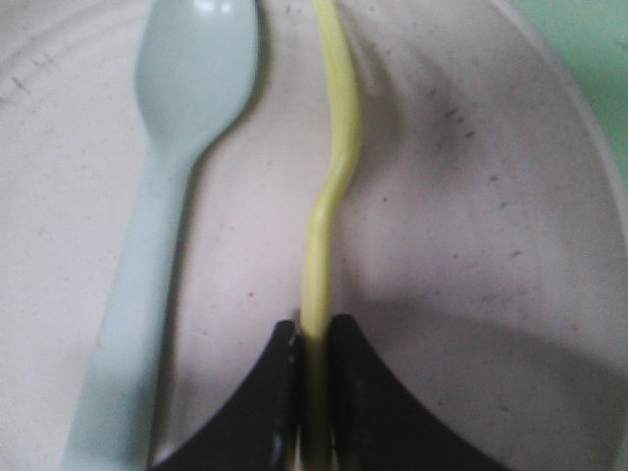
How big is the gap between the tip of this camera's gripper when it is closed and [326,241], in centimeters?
2.8

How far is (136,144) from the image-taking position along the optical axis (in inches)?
5.31

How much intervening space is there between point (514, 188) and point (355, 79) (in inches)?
2.01

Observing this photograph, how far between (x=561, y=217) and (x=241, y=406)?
9.6 cm

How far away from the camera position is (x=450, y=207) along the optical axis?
132mm

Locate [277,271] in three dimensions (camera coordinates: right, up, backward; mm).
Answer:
(-9, -13, -131)

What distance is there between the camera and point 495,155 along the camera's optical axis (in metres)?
0.130

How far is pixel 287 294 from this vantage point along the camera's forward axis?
0.130 m

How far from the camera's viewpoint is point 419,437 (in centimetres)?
6.7

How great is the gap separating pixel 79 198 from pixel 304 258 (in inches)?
2.58

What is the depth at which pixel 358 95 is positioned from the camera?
0.133 metres

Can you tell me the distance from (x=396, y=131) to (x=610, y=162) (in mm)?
56

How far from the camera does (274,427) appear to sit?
7.1cm

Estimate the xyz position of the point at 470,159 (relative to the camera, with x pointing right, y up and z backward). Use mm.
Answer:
(43, 17, -131)

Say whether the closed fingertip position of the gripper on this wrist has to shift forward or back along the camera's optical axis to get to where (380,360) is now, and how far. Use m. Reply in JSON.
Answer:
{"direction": "back", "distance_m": 0.025}

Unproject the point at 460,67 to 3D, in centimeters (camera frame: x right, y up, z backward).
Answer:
(4.1, 4.3, -13.2)

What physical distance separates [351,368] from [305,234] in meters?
0.050

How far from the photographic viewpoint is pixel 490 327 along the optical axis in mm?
128

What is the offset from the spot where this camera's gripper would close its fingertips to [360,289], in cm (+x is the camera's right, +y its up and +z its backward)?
(1.0, 1.4, -1.3)

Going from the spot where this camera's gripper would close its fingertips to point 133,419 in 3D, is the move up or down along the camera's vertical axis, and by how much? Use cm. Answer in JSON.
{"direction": "down", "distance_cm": 1.8}

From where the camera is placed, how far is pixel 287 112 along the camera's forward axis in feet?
0.442
